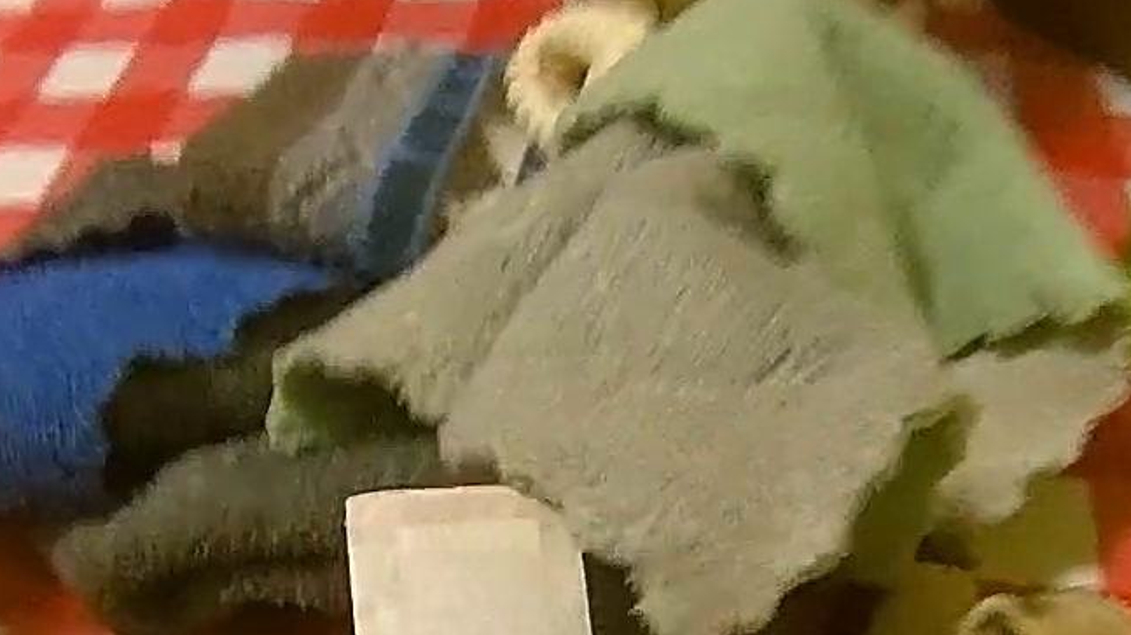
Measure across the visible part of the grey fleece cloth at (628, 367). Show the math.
Actual span: about 9.5 cm
Edges: (423, 259), (925, 525)
Span in the image = sqrt((925 - 423)^2 + (525 - 259)^2) = 568 px
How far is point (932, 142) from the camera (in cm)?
23.8
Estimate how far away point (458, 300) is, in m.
0.211
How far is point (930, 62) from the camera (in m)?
0.240
